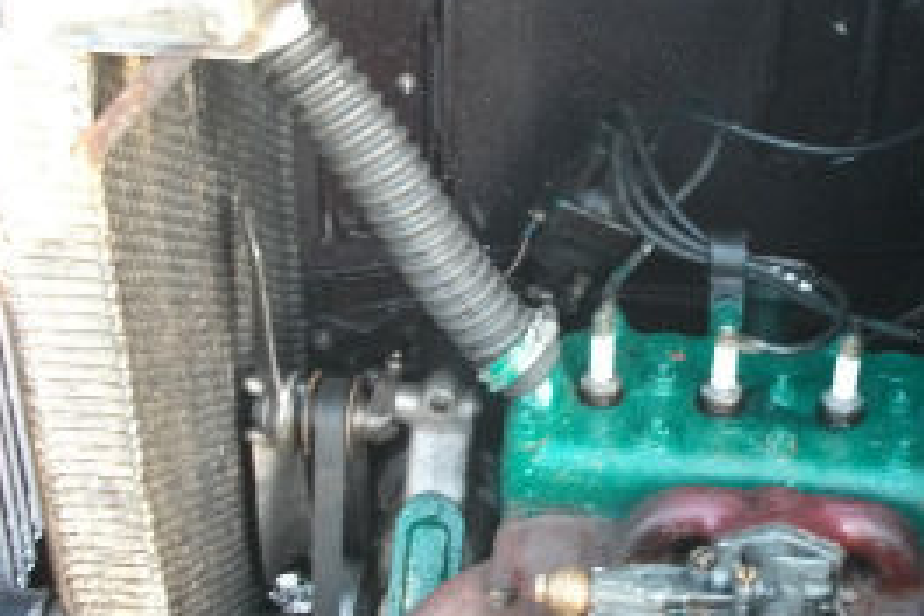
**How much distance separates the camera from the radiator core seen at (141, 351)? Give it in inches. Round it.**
65 in

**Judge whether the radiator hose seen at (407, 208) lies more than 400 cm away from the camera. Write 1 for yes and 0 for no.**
0

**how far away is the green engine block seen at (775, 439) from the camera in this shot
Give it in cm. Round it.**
185 cm

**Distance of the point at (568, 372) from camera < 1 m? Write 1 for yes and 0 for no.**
0

